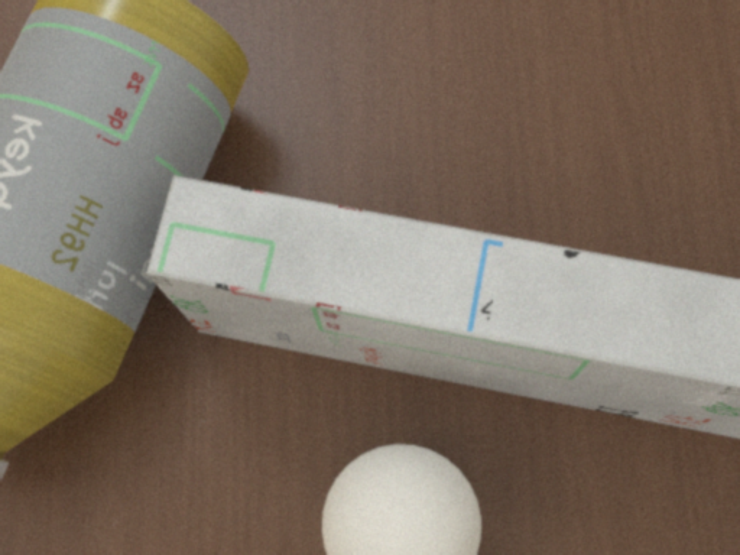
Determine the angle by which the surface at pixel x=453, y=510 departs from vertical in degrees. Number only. 50
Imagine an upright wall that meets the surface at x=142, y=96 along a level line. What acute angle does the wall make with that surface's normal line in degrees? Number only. 35
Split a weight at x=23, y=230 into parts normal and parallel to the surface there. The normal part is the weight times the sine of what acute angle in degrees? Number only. 79
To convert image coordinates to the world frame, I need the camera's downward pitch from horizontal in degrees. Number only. 74
